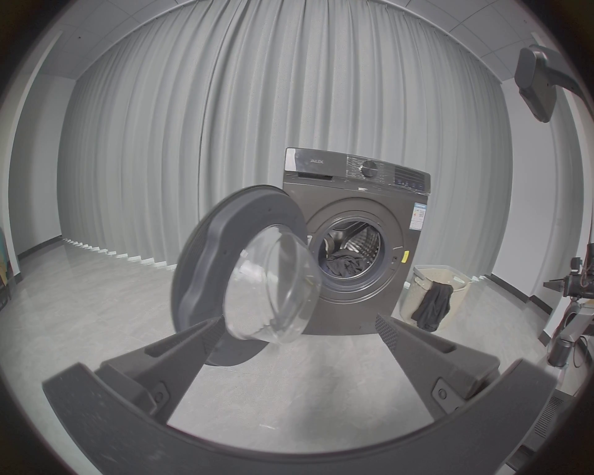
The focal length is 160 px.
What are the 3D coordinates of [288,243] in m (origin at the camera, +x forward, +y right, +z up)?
(0.368, -0.018, -0.013)

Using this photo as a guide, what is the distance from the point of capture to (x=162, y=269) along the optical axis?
3.798ft

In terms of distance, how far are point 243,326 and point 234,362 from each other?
123mm

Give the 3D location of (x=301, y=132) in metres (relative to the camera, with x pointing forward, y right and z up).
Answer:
(0.981, 0.037, 0.718)

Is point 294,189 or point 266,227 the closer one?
point 266,227

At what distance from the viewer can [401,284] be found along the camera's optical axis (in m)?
0.66

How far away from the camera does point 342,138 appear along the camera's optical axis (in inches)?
37.76

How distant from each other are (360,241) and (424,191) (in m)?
0.42

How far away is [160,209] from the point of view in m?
1.05

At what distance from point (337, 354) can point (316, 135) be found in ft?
4.12

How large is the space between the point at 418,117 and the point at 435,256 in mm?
1231

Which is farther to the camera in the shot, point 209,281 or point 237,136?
point 237,136

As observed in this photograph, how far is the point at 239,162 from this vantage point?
3.297 ft

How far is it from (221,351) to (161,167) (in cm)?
136.9

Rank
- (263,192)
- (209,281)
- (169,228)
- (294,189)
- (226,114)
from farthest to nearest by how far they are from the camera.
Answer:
1. (169,228)
2. (226,114)
3. (294,189)
4. (263,192)
5. (209,281)

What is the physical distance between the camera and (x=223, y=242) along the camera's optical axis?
0.24 m

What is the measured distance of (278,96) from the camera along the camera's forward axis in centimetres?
87.3

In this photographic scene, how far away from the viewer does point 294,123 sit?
93.2 cm

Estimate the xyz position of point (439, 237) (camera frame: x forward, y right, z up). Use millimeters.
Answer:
(1161, 1308, 4)

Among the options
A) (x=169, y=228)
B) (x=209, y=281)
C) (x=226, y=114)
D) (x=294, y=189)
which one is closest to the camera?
(x=209, y=281)

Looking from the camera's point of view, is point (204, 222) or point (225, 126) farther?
point (225, 126)

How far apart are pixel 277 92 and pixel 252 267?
3.940ft

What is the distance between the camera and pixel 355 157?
51.7 centimetres
